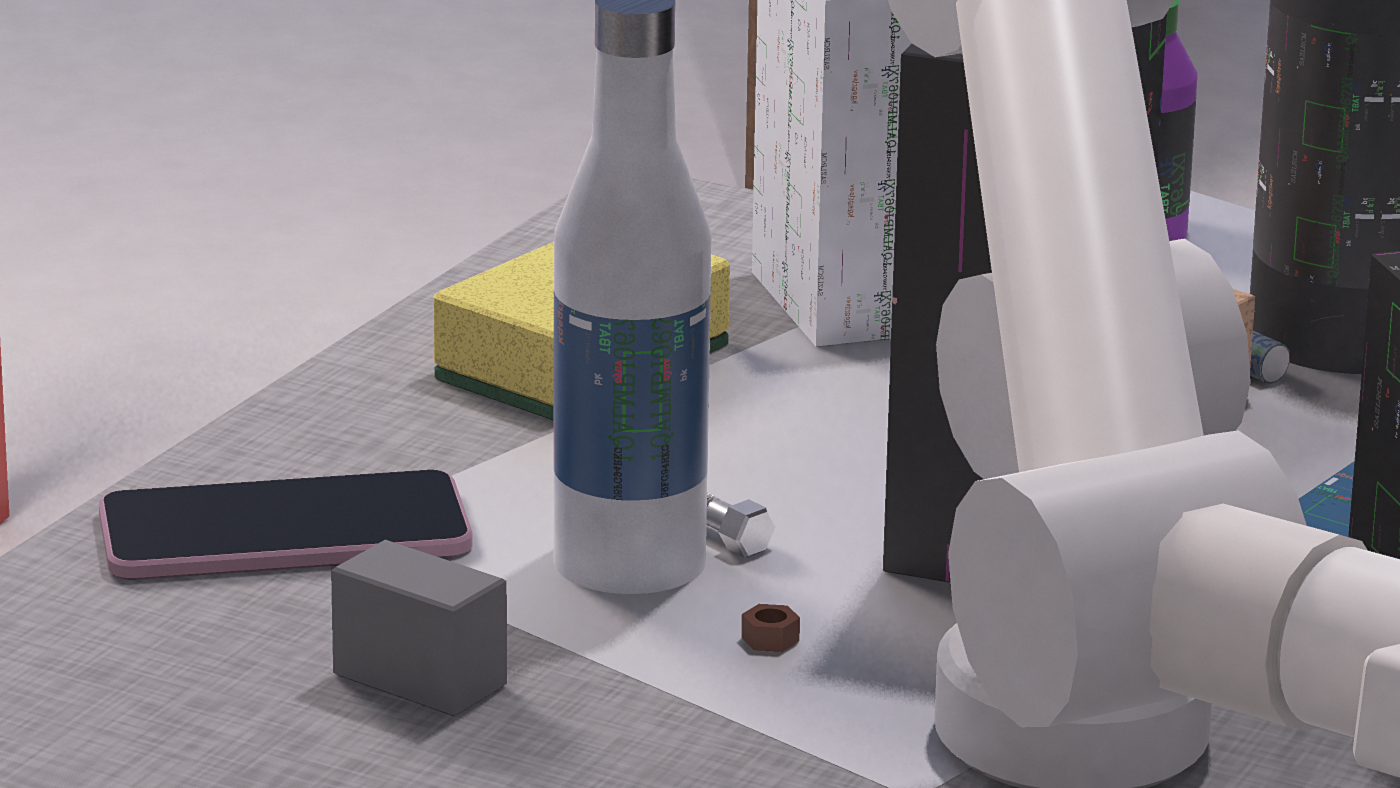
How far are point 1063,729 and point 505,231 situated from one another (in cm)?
225.1

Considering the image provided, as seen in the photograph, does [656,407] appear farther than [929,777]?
Yes

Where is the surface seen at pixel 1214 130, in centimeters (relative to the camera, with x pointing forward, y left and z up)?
(402.8, -46.8, 24.0)

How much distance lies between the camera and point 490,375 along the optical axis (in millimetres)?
1878

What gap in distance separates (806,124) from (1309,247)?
0.223 metres

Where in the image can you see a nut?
(770, 627)

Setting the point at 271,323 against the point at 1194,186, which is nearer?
the point at 271,323

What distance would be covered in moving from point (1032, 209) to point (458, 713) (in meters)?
0.337

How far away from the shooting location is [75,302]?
11.857 ft

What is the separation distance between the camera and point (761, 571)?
1733 mm

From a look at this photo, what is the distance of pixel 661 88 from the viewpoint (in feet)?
5.412

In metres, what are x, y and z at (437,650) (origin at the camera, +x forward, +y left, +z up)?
(1.610, 0.096, -0.093)

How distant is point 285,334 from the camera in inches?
140.13

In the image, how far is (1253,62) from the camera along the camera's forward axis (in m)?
4.201

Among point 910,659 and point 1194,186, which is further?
point 1194,186

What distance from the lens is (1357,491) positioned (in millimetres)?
1630

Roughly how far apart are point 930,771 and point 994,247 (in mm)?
246

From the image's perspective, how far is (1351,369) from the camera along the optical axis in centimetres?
192.0

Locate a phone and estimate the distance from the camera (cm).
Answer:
(279, 523), 174.7 cm
